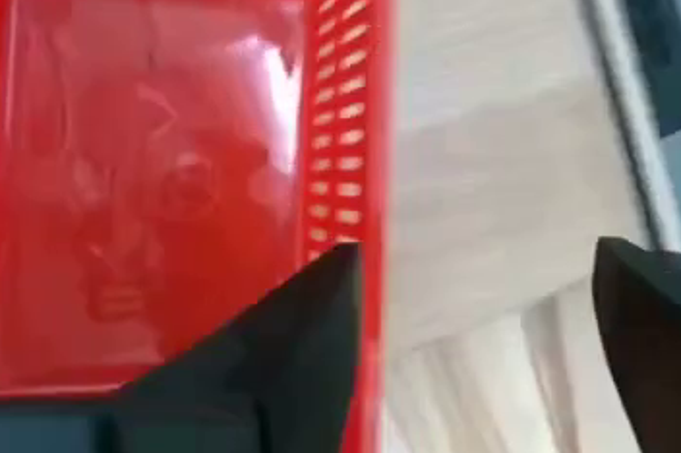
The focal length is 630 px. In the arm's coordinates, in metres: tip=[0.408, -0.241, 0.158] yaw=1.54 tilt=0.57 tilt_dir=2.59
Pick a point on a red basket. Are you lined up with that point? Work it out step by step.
Red basket: at (109, 39)
Spot straight below the gripper: (347, 251)
Offset right in the image ≈ -0.079 m
Offset up in the image ≈ 0.067 m
Image right, in the arm's axes = (cos(yaw), sin(yaw)) = (cos(1.54), sin(1.54)) = (0.031, 1.000)
Image up, in the arm's axes = (-sin(yaw), cos(yaw)) = (-1.000, 0.031)
Move = offset right × image right + offset up × image up = -0.079 × (0.031, 1.000) + 0.067 × (-1.000, 0.031) = (-0.069, -0.077) m
New position = tip + move = (0.408, -0.241) + (-0.069, -0.077) = (0.339, -0.318) m
Distance to move = √((-0.069)² + (-0.077)²) = 0.103 m
Lined up (within 0.02 m)? 0.103 ≥ 0.02, so no
